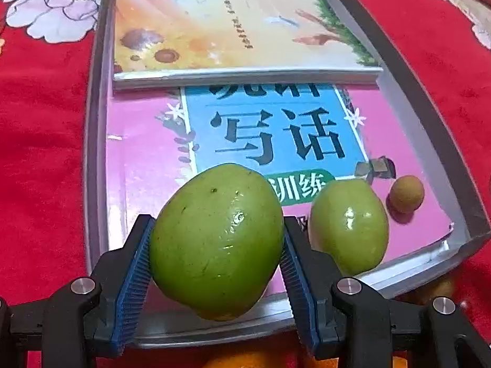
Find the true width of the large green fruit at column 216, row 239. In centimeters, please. 4.1 centimeters
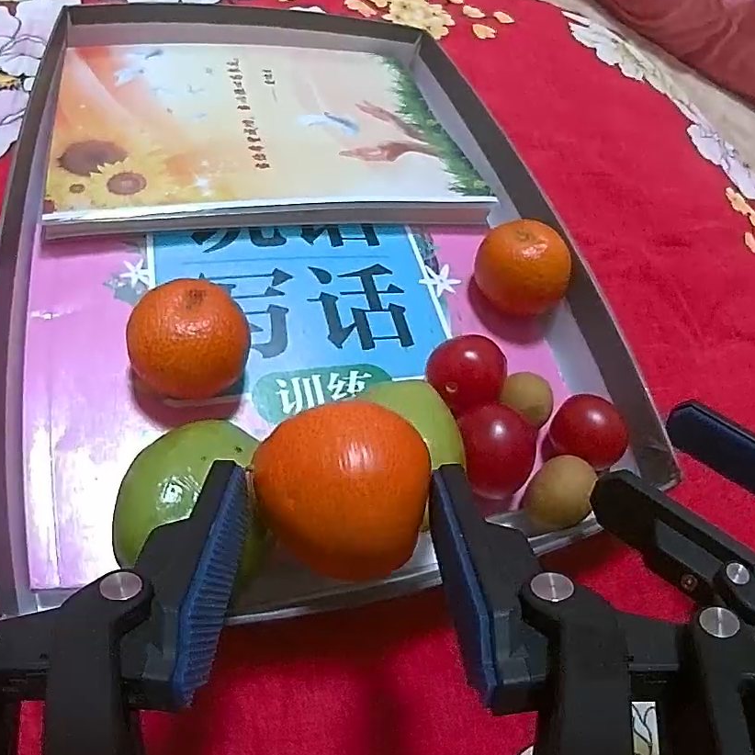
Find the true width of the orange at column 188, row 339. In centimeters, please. 3.8 centimeters
